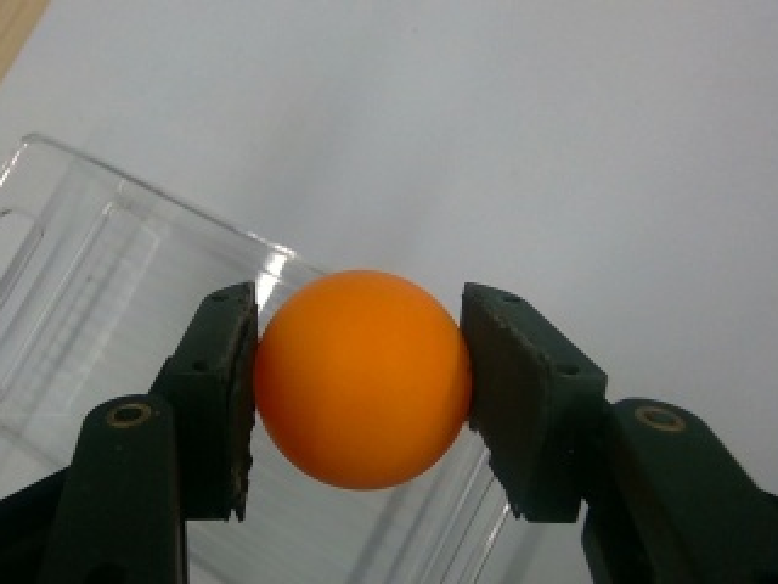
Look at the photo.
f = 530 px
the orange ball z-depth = 7.6 centimeters
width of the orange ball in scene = 3.4 centimeters
